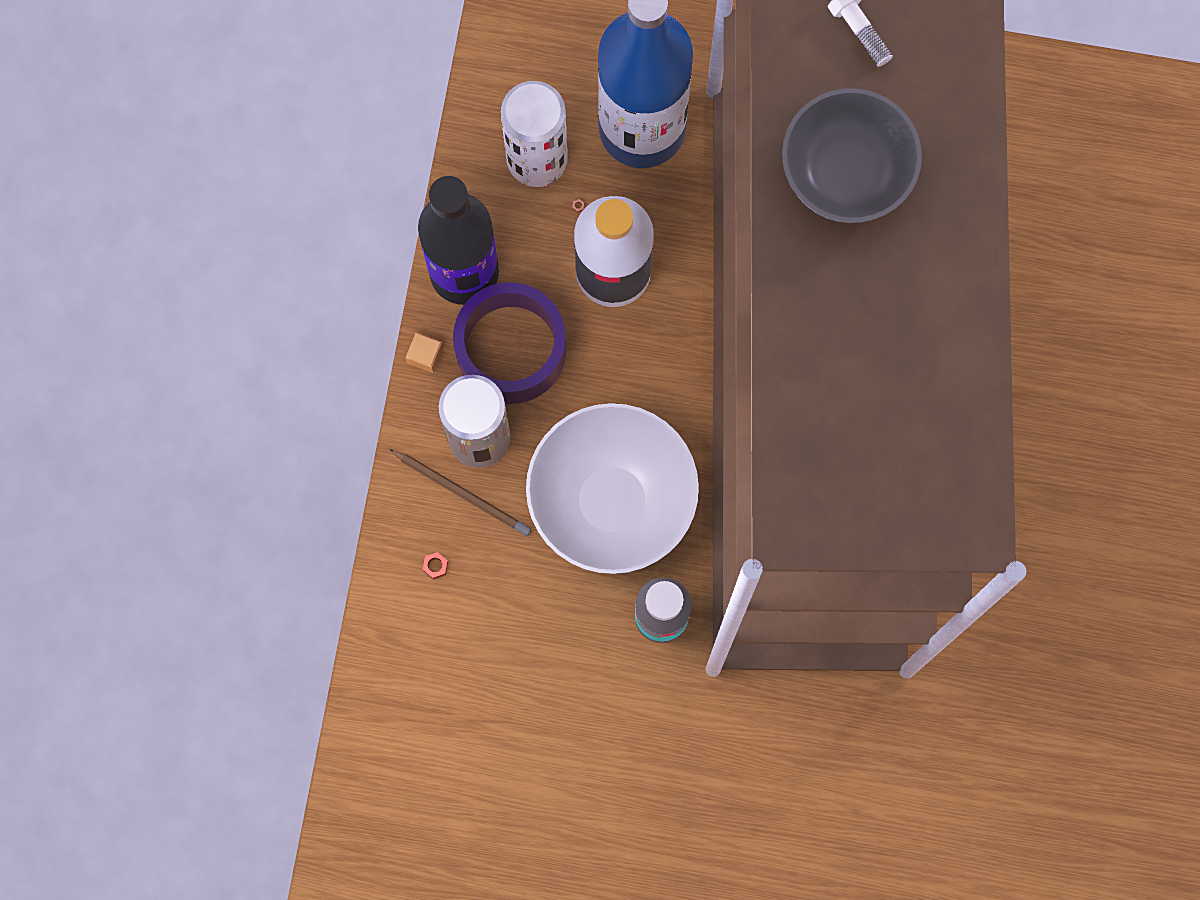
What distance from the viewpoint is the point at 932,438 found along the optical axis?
1608mm

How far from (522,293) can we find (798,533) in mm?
639

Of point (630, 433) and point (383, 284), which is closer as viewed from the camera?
point (630, 433)

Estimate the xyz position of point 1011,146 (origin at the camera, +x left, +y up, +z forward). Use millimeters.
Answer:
(-358, 264, 2253)

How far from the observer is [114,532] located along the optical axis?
3.137 m

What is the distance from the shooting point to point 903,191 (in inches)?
63.53

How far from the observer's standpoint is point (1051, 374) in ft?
7.267

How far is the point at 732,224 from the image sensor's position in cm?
203.2

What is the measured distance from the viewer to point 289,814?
307.3 centimetres

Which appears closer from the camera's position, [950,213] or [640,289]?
[950,213]

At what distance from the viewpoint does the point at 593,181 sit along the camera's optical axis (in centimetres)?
224.8

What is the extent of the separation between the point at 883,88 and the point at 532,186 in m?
0.637

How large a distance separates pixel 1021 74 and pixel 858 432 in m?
0.758

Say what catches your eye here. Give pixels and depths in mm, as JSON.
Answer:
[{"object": "pencil", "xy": [462, 493], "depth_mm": 2189}, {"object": "bottle", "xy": [662, 610], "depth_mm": 2070}]

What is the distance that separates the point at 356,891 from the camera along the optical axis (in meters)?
2.134

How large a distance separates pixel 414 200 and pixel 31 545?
0.630 metres

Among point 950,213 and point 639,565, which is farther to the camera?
point 639,565

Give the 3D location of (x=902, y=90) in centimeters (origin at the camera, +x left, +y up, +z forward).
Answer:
(-19.3, 22.9, 165.1)
